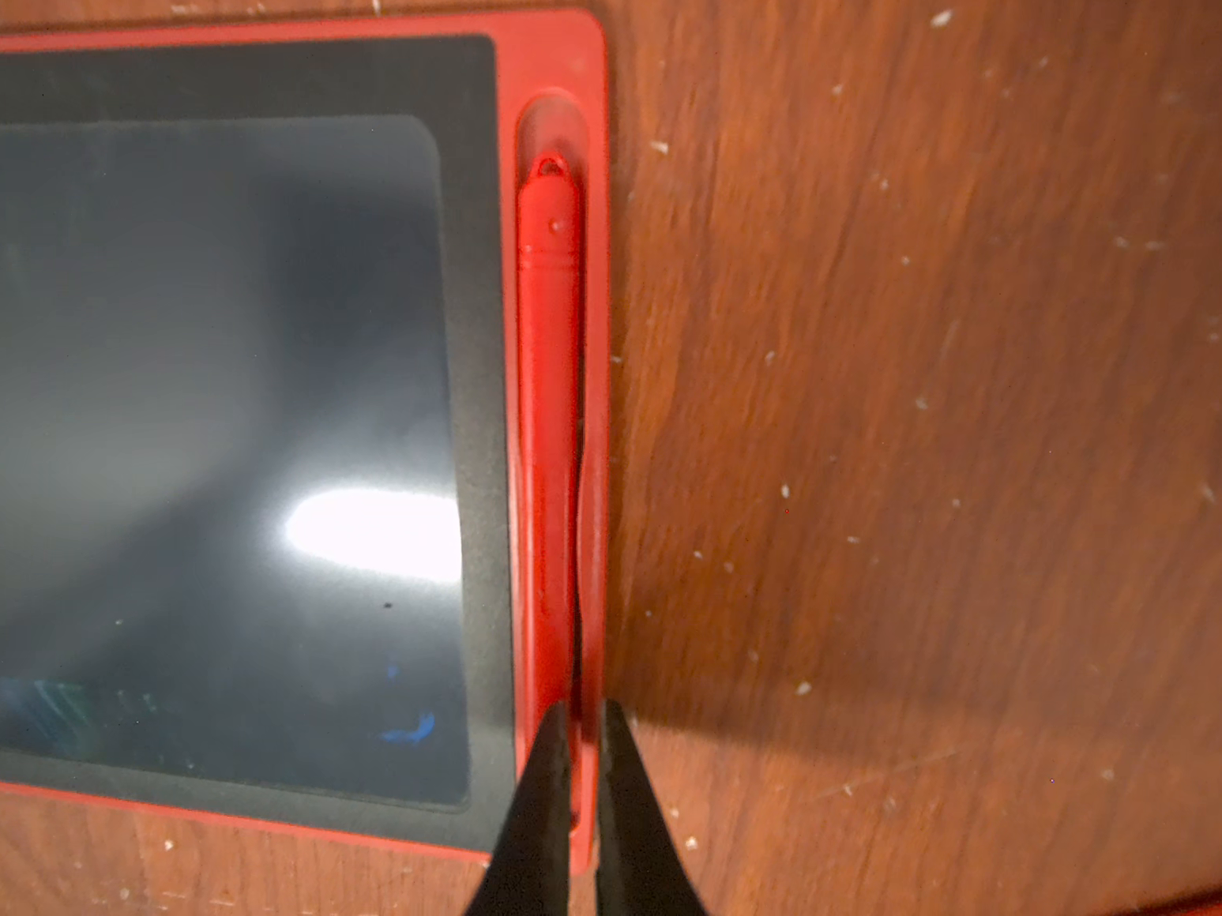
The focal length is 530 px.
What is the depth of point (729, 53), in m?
0.071
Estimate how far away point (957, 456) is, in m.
0.081
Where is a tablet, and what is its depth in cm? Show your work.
Pixel: (193, 546)
Opposite edges: (230, 25), (230, 816)
Apparent size = 816 - 25 = 791 px
Actual size ≈ 14.1 cm
Depth = focal length · actual size / apparent size = 530 · 14.1 / 791 = 9.4 cm
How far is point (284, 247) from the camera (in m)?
0.083
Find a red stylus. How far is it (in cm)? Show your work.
Pixel: (551, 193)
Opposite edges: (549, 152), (553, 704)
Apparent size = √((553 - 549)² + (704 - 152)²) = 552 px
Actual size ≈ 8.4 cm
Depth = focal length · actual size / apparent size = 530 · 8.4 / 552 = 8.1 cm
